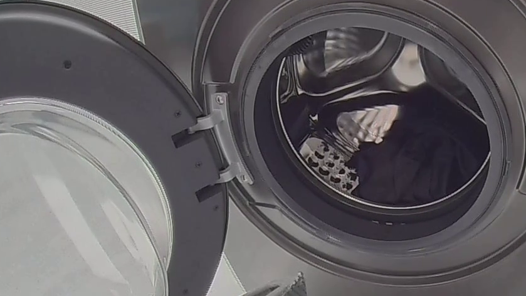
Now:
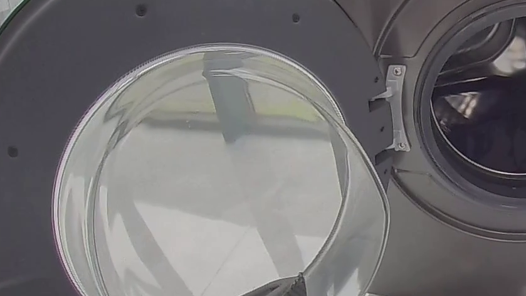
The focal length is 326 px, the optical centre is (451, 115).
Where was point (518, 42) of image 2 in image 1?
[413, 51]
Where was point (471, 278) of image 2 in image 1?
out of view
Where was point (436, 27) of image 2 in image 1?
[243, 49]
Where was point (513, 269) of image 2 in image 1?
out of view
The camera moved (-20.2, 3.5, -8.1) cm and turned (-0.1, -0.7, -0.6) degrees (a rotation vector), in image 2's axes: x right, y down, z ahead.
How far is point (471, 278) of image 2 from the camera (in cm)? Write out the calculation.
Same point in image 1: out of view, so can't triangulate
Depth ≈ 59.0 cm
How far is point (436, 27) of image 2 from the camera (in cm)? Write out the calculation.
Same point in image 1: (243, 49)
Lens distortion: too large to triangulate
Depth ≈ 39.9 cm
